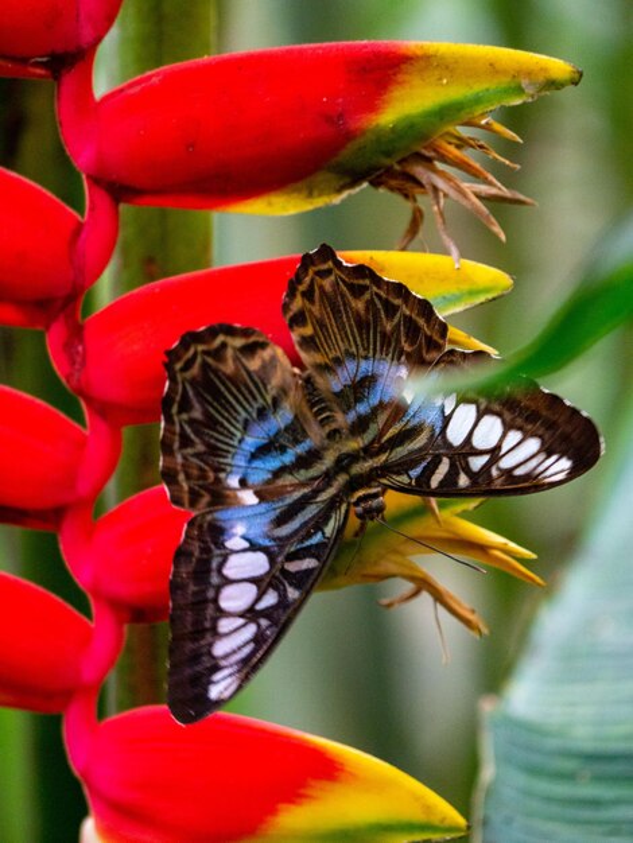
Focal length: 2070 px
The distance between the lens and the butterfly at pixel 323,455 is 0.38 m.
